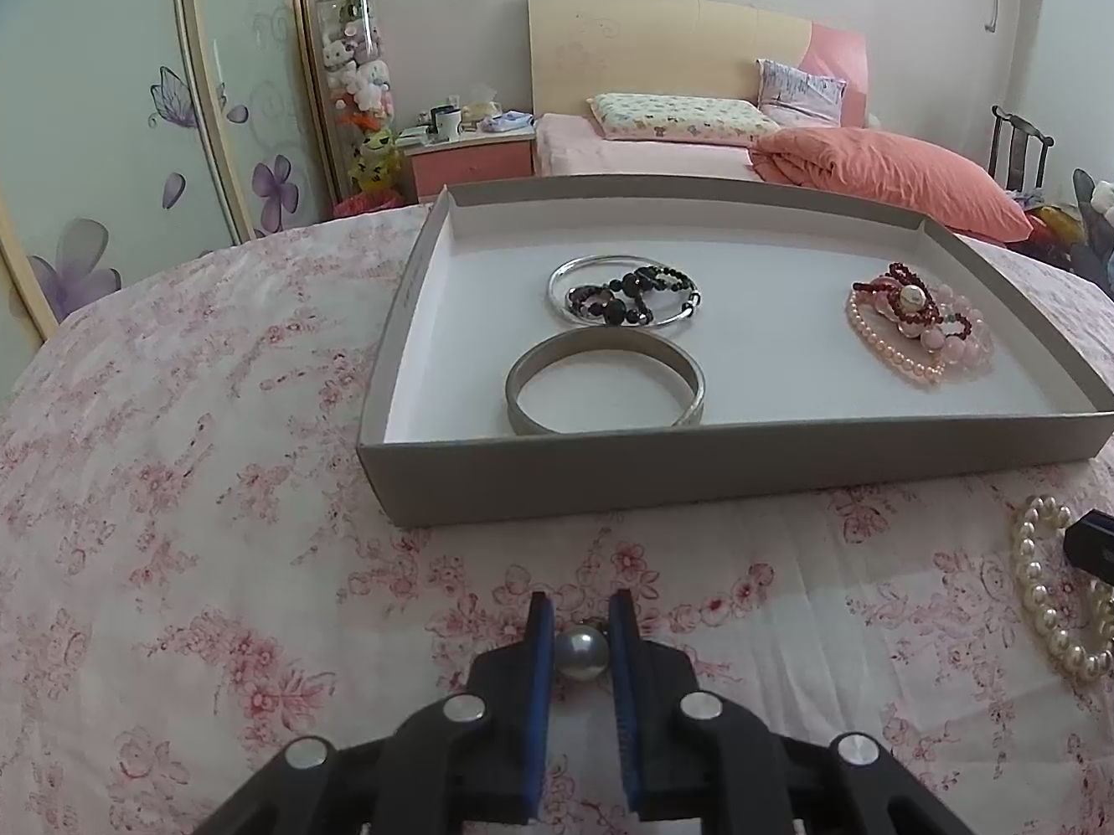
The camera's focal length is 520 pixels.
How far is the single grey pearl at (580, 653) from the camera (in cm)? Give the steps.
True span ≈ 1.4 cm
Endpoints: (579, 624), (582, 682)
Span in the image = √((582 - 579)² + (682 - 624)²) = 58 px
Distance = focal length × true span / span in the image = 520 × 1.4 / 58 = 12.6 cm
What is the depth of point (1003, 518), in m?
0.146
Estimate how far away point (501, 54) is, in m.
1.470
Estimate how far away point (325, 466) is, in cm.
16.3
